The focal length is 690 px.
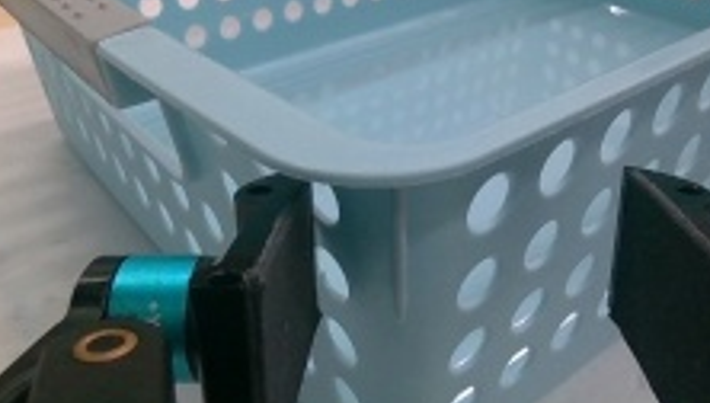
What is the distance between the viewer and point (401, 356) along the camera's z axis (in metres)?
0.106

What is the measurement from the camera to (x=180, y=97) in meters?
0.099

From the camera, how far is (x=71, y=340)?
0.069 meters

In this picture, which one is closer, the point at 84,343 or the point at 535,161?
the point at 84,343

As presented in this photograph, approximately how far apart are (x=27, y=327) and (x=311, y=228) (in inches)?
5.10

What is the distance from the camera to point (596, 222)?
132 millimetres

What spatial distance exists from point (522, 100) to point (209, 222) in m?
0.166

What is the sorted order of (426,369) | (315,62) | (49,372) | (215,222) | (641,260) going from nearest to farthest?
(49,372), (641,260), (426,369), (215,222), (315,62)

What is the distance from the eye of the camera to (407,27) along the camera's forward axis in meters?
0.328

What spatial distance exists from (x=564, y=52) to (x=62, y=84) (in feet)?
0.674

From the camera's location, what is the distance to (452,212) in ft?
0.303

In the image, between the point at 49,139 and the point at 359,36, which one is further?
the point at 359,36

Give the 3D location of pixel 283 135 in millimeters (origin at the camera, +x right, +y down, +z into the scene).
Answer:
(-9, -8, 88)

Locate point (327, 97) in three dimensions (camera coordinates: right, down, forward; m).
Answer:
(-0.010, -0.041, 0.275)

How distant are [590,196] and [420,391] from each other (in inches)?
1.78

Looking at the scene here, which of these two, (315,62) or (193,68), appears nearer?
(193,68)

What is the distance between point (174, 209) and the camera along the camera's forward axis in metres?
0.170

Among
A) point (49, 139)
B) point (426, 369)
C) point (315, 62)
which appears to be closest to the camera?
point (426, 369)

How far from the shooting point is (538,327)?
14.3 cm

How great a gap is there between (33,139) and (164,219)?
101mm

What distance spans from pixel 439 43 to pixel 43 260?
0.623 ft

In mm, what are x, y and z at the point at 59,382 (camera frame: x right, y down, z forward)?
(-26, 16, 63)

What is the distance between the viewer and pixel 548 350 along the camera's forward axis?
15.6 centimetres
